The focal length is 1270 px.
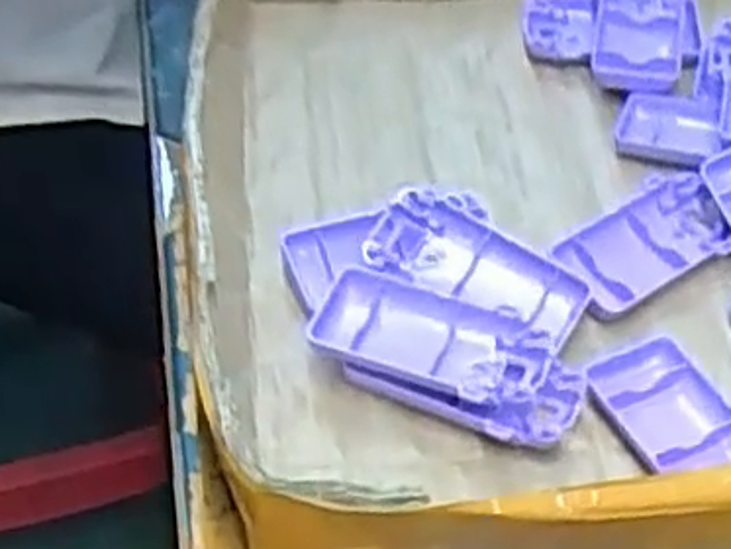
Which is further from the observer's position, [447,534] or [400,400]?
[400,400]

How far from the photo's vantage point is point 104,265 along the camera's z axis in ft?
3.27

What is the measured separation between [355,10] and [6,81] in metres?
0.32

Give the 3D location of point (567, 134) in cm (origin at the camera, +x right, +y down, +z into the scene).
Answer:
(10.6, -7.3, 66.4)

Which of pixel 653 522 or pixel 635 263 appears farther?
pixel 635 263

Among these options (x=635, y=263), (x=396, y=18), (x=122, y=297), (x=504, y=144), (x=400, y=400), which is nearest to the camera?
(x=400, y=400)

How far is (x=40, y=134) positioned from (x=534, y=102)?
0.41 m

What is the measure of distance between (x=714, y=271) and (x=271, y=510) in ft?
0.84

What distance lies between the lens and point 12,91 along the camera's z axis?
0.94 meters

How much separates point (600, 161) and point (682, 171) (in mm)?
47

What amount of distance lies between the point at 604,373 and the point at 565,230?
0.08m

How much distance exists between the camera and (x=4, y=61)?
0.94 meters

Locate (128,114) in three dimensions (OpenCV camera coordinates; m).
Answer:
(-0.181, -0.122, 1.010)

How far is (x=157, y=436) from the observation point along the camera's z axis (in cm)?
131.5

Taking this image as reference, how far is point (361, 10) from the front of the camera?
0.75 metres

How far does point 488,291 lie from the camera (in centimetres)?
55.5

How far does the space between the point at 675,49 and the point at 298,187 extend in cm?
22.1

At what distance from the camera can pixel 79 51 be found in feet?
3.19

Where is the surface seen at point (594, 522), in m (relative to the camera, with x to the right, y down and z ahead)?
(0.078, 0.084, 0.421)

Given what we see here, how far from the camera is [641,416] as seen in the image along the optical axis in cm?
51.6

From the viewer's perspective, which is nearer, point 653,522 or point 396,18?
point 653,522

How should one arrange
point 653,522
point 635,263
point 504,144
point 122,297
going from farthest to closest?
1. point 122,297
2. point 504,144
3. point 635,263
4. point 653,522

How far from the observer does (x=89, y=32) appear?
3.177 feet
